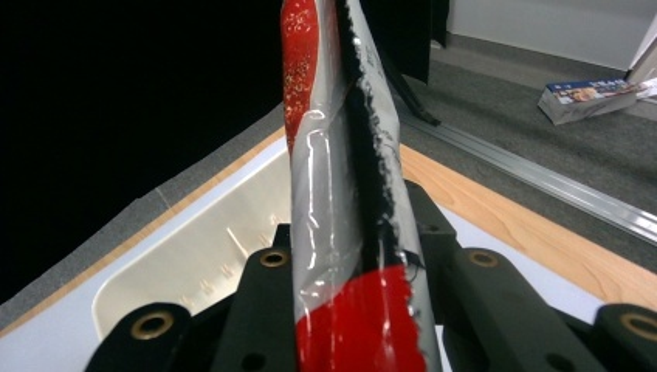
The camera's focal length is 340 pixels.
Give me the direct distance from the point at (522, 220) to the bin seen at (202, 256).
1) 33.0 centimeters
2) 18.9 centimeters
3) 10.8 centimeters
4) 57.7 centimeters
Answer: 1)
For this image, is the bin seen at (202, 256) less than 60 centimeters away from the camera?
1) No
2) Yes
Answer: 2)
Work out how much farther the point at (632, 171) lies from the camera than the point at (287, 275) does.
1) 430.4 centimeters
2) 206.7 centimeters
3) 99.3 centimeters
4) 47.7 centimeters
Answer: 3)
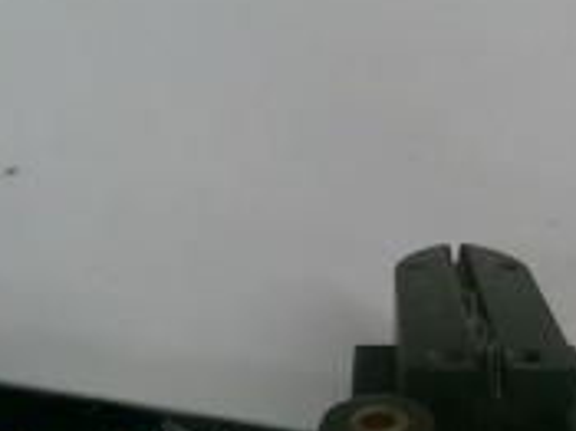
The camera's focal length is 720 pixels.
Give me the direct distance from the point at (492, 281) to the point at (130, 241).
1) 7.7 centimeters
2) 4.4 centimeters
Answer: 1)
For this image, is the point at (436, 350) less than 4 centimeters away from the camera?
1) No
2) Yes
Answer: 1)
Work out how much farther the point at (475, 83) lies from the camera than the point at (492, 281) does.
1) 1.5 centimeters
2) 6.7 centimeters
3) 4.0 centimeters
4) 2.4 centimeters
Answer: 2)
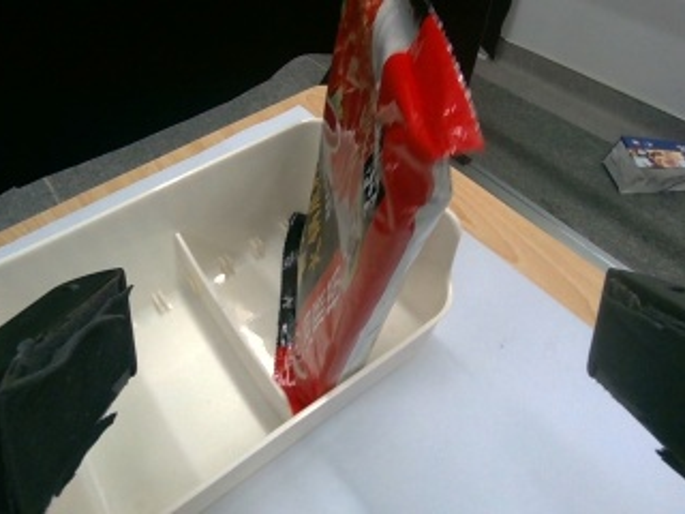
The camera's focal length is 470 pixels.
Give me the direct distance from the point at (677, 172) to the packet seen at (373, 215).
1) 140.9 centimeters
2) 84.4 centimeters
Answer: 1)
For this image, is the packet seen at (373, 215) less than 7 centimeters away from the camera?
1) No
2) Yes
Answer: 1)
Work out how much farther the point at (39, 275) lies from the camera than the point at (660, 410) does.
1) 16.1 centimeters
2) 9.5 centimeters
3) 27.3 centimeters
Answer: 1)
